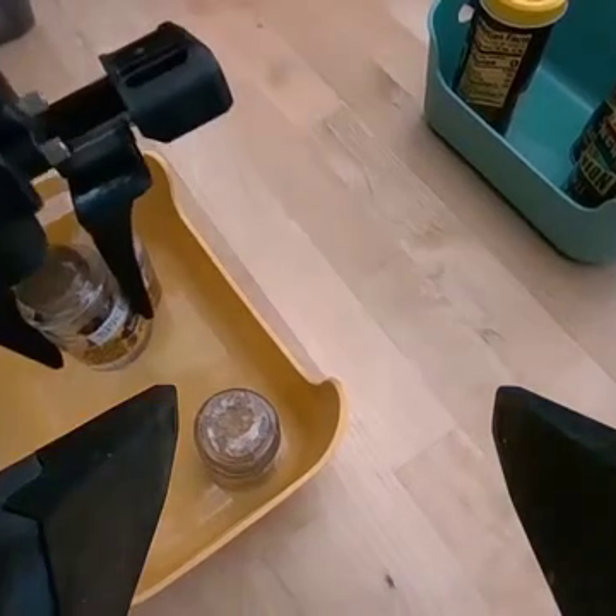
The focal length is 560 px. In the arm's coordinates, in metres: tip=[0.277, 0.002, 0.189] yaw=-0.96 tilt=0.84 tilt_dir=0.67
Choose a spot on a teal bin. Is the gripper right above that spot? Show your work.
Teal bin: pixel (601, 31)
Spot straight below the gripper: (331, 523)
Offset right in the image: about 0.203 m
Offset up in the image: about 0.323 m
Image right, in the arm's axes = (cos(yaw), sin(yaw)) = (cos(-0.96), sin(-0.96)) = (0.574, -0.819)
Image up, in the arm's axes = (-sin(yaw), cos(yaw)) = (0.819, 0.574)
Move = offset right * image right + offset up * image up = 0.203 * (0.574, -0.819) + 0.323 * (0.819, 0.574) = (0.381, 0.019) m
Goal = tip + move = (0.277, 0.002) + (0.381, 0.019) = (0.658, 0.021) m
Length of the move = sqrt(0.381^2 + 0.019^2) = 0.381 m
Lined up (within 0.02 m)? 0.381 >= 0.02, so no
